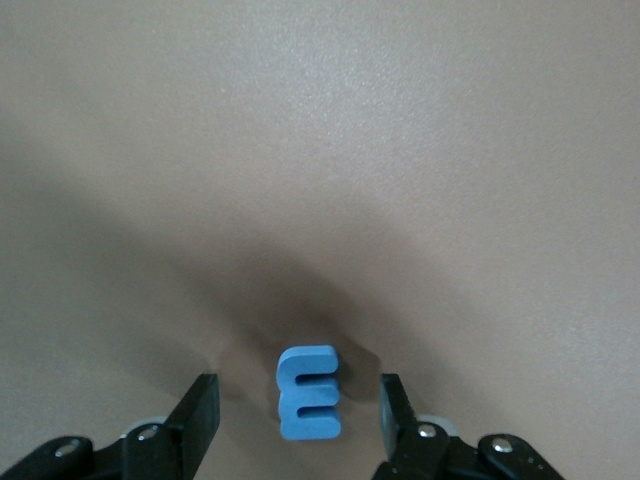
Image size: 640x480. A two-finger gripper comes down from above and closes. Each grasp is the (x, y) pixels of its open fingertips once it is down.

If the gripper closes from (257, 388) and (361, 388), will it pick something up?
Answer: Yes

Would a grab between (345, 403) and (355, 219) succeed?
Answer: No

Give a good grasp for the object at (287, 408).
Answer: [[251, 391], [367, 387]]

